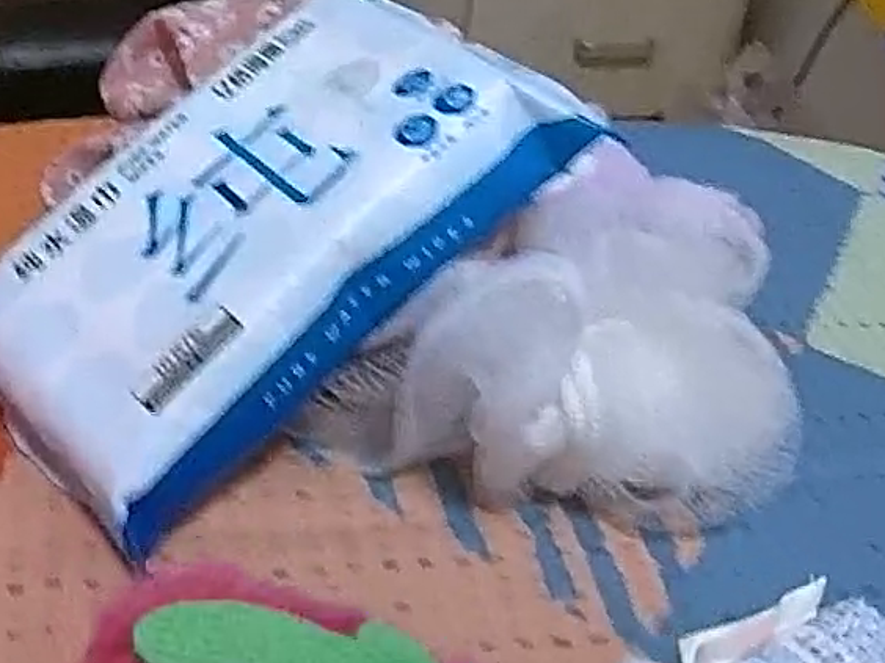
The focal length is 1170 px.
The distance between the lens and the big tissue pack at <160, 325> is 20.5 centimetres.
